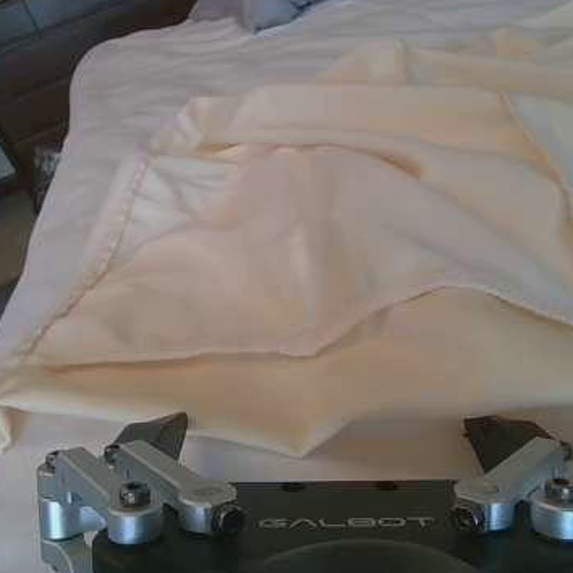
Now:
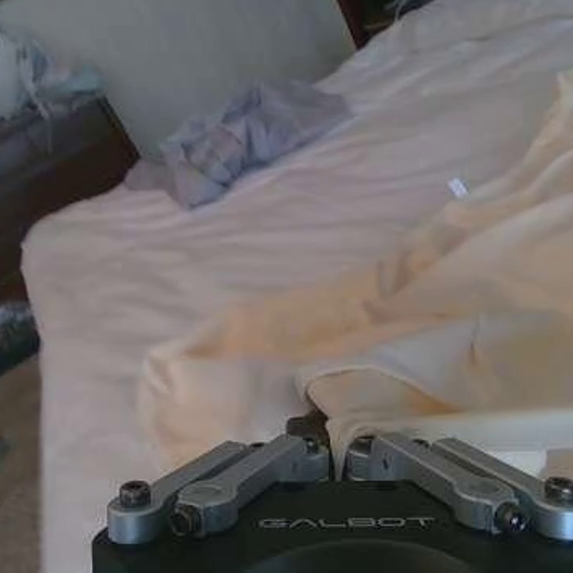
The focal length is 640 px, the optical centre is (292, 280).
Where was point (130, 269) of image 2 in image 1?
[176, 78]
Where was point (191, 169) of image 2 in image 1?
out of view
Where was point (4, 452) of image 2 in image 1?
hidden
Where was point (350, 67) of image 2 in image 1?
out of view
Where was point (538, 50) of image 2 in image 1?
out of view
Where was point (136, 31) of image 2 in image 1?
out of view
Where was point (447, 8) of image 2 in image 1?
out of view
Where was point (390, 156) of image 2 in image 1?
out of view
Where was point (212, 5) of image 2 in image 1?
out of view
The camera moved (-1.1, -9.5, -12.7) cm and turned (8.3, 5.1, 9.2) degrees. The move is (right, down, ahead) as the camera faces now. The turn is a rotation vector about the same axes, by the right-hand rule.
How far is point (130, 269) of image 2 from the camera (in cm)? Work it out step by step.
In image 1: (176, 78)
Lens distortion: small
Corrected for the turn = (176, 78) rotated by (-8.3, -5.1, -9.2) degrees = (98, 198)
Disparity in y = 198 − 269 = -71 px
Pixels from centre = 198 − 280 = -82 px
Depth = (focal length × move down − pixels from centre × move ahead) ÷ disparity = (640 × (-9.5) − (-82) × (-12.7)) ÷ (-71) = (-6080 − 1041.4) ÷ (-71) = -7121.4 ÷ (-71) = 100.3 cm
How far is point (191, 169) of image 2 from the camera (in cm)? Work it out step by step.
In image 1: out of view, so can't triangulate
Depth ≈ 117.7 cm
